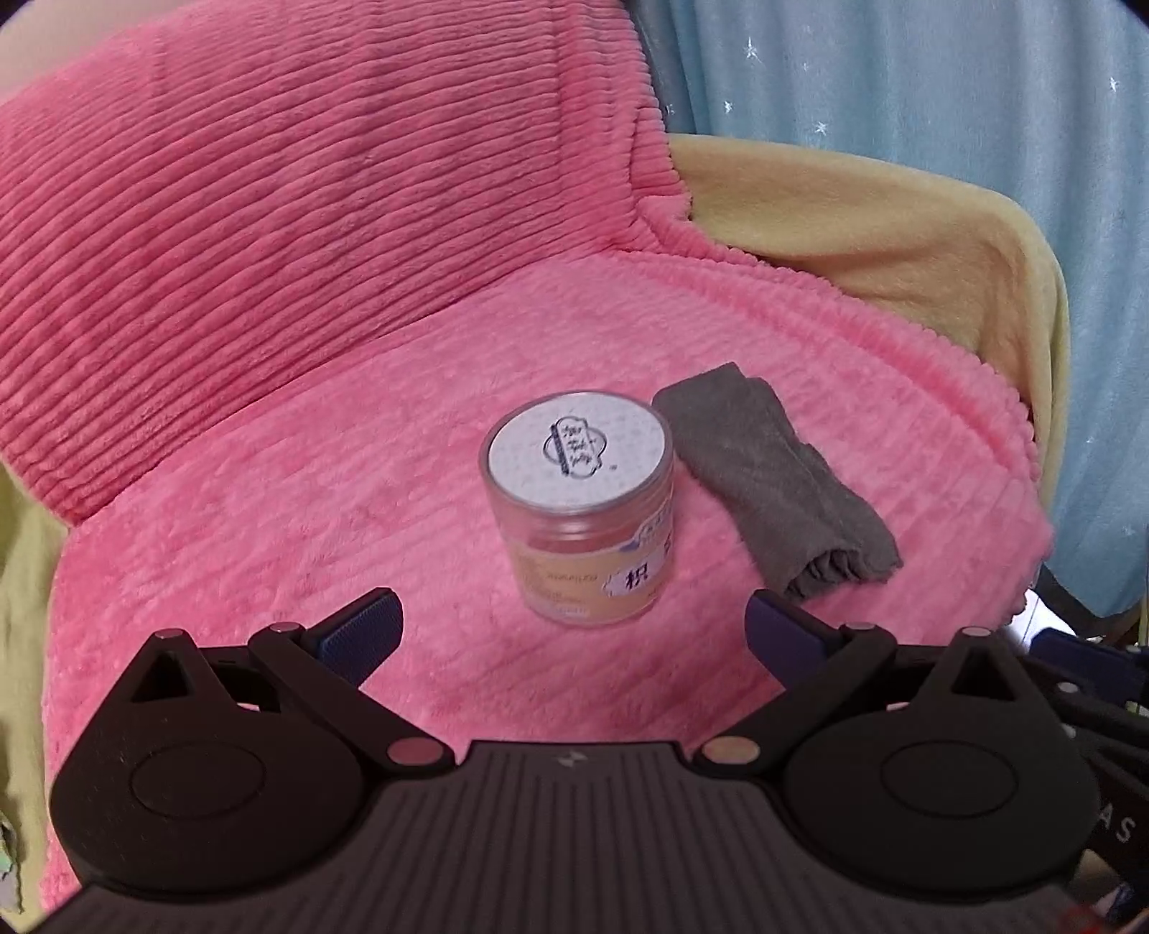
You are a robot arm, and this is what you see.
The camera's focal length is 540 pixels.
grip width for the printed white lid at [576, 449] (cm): 7.8
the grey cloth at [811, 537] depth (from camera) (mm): 219
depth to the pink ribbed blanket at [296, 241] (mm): 410
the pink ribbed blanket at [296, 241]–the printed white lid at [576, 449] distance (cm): 37.7
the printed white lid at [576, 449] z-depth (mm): 229
